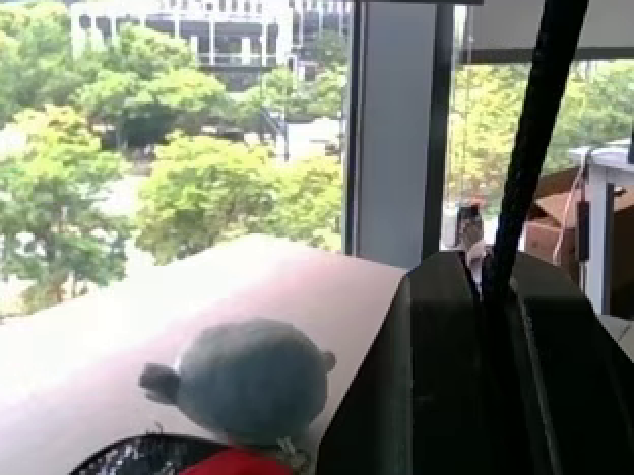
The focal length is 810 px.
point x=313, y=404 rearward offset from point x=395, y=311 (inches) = 13.6
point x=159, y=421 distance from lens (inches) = 16.5
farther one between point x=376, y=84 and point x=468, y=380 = point x=376, y=84
